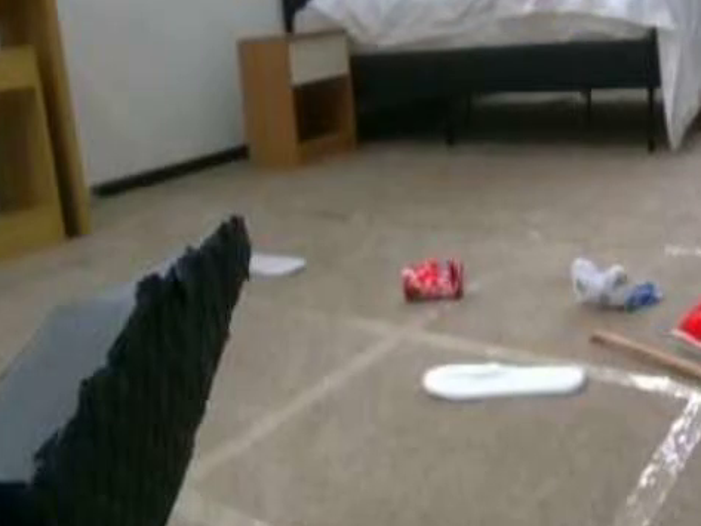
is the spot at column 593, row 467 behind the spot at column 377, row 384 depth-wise No
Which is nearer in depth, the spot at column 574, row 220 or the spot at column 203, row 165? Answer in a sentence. Between the spot at column 574, row 220 and the spot at column 203, row 165, the lens is nearest to the spot at column 574, row 220.
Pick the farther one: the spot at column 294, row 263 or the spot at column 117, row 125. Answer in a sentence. Comparing the spot at column 117, row 125 and the spot at column 294, row 263, the more distant object is the spot at column 117, row 125.
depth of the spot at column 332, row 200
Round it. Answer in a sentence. From where the picture was taken, the spot at column 332, row 200 is about 9 feet away.
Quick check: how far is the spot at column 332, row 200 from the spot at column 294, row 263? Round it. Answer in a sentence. From the spot at column 332, row 200 to the spot at column 294, row 263 it is 2 feet.
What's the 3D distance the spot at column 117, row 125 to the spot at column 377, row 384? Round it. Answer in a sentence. The 3D distance between the spot at column 117, row 125 and the spot at column 377, row 384 comes to 8 feet.
